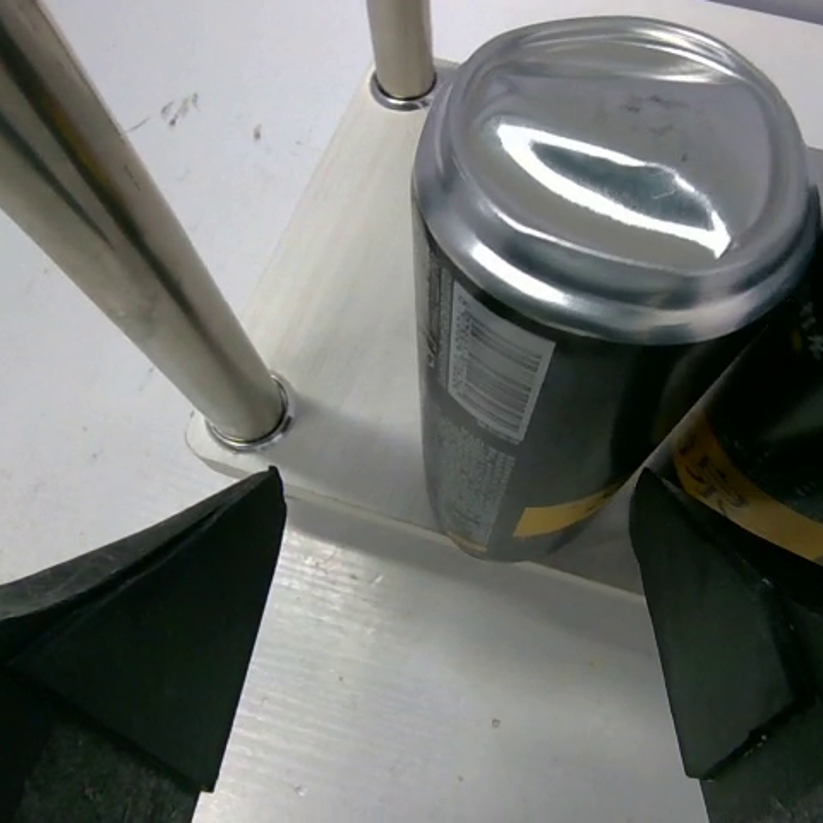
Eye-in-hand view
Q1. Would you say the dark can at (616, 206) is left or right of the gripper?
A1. right

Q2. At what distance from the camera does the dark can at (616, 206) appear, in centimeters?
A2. 8.4

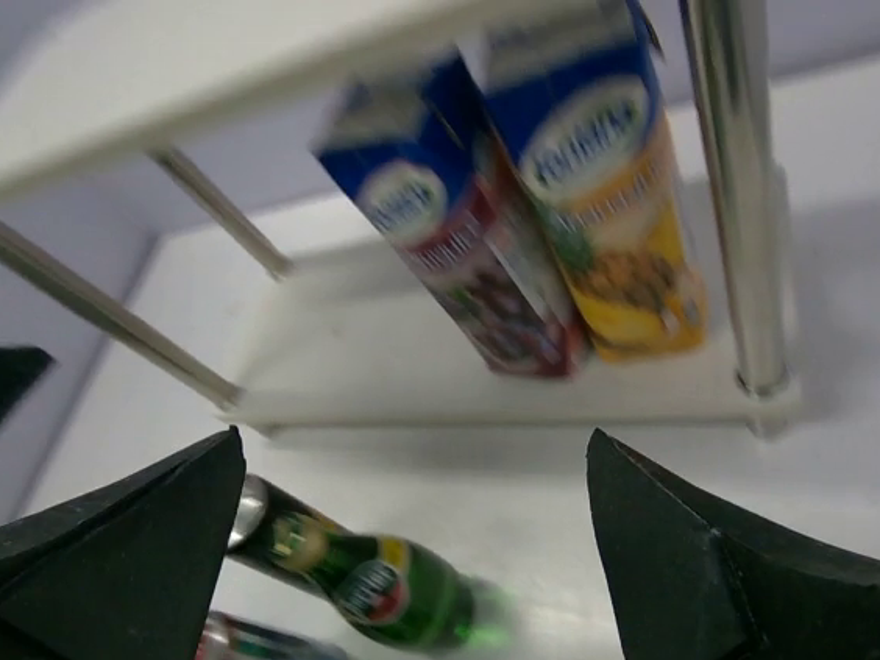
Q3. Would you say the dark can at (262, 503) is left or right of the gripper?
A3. left

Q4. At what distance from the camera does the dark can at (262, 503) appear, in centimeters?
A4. 39.6

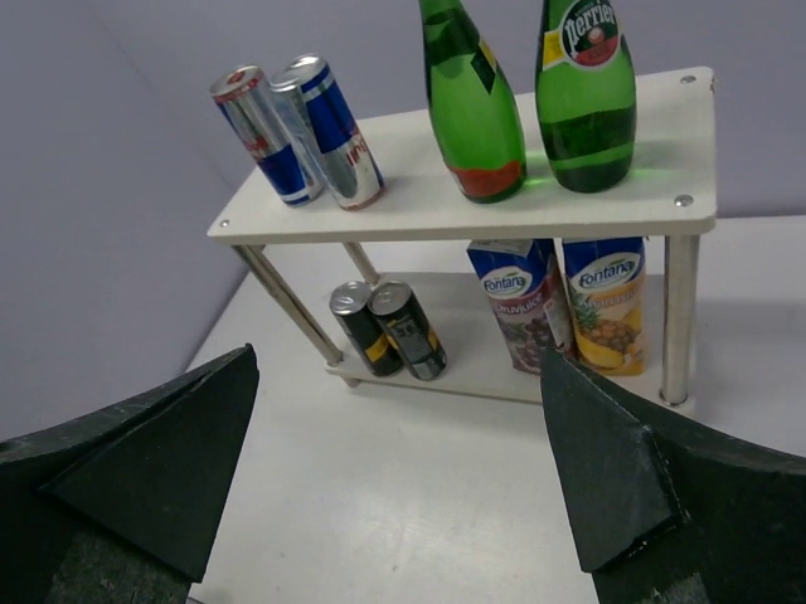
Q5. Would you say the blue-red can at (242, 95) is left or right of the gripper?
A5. left

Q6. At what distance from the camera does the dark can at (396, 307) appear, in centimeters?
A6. 57.4

